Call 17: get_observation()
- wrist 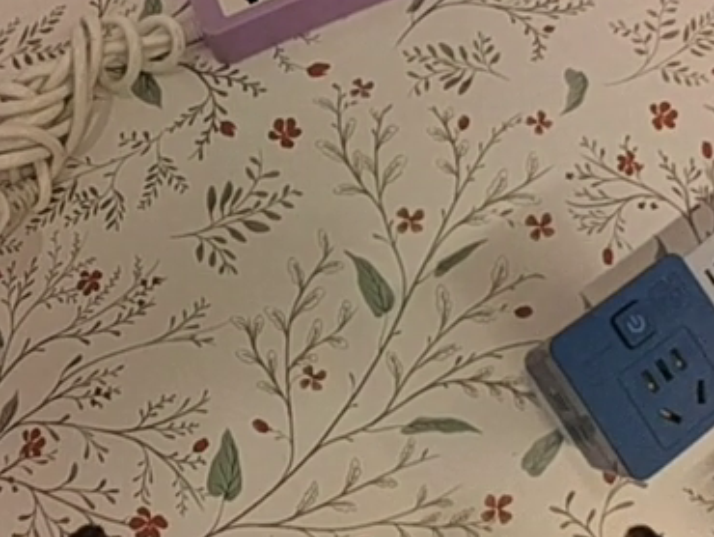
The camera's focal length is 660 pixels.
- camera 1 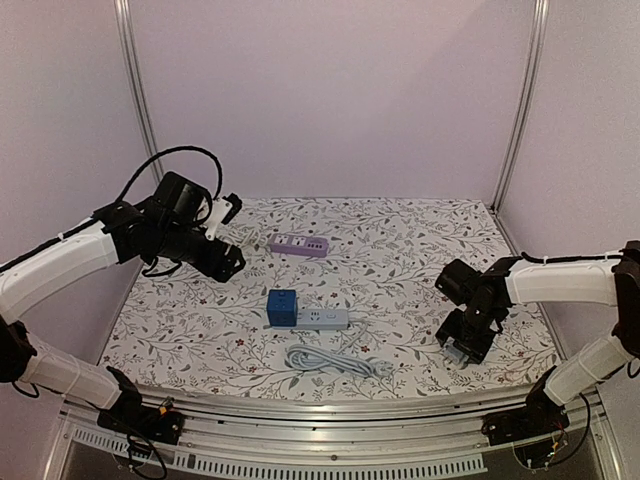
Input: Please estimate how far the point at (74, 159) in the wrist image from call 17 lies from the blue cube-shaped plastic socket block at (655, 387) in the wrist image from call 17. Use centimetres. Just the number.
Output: 30.9
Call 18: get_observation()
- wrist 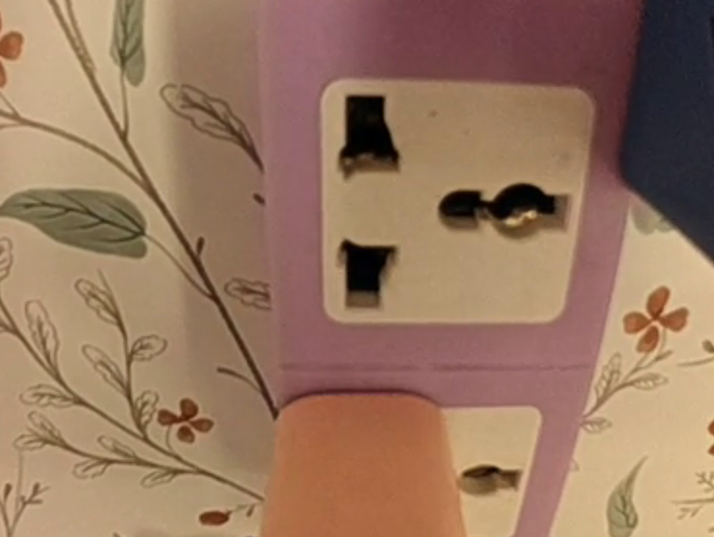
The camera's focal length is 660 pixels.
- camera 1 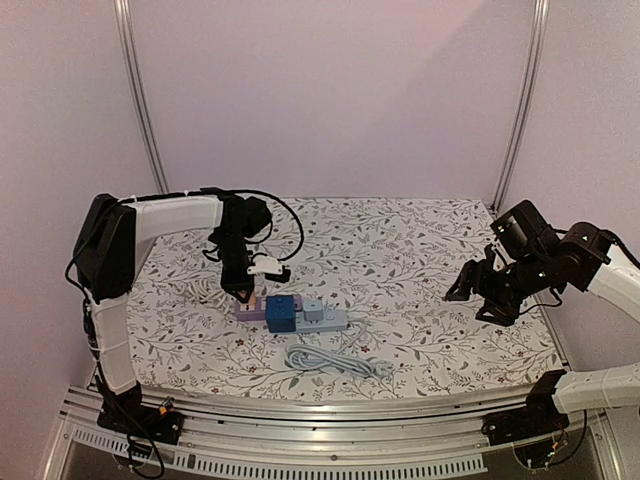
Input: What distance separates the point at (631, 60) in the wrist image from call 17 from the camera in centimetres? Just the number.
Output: 32.0
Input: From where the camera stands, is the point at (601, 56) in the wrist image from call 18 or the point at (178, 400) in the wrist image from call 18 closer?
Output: point at (601, 56) in the wrist image from call 18
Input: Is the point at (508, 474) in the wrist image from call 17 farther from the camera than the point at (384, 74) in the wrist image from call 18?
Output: yes
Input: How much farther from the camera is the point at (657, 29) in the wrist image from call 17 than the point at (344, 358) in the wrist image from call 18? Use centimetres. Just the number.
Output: 22.9
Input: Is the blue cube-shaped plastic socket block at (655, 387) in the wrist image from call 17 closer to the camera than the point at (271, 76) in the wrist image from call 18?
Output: no
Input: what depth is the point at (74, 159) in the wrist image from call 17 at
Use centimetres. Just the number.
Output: 34.1
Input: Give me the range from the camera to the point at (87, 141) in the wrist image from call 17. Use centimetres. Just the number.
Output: 34.2
